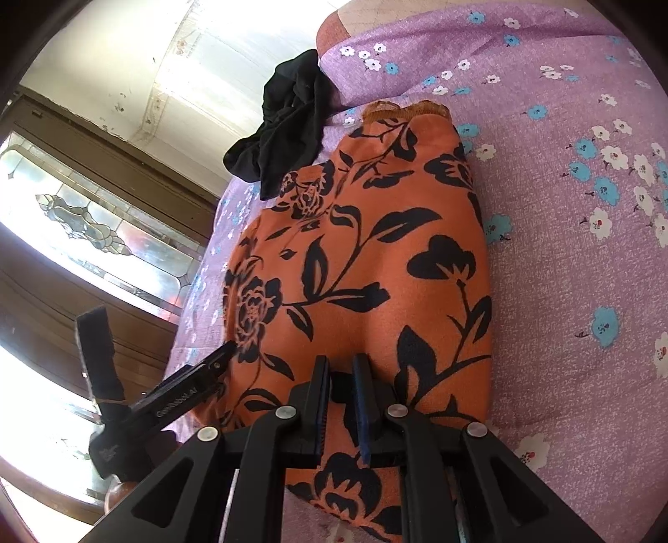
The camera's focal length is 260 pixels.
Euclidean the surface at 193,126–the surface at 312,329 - 108.8 centimeters.
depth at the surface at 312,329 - 13.2 centimeters.
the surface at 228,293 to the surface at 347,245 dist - 14.2 centimeters.
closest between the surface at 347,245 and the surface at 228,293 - The surface at 347,245.
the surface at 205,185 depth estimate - 97.6 centimeters.
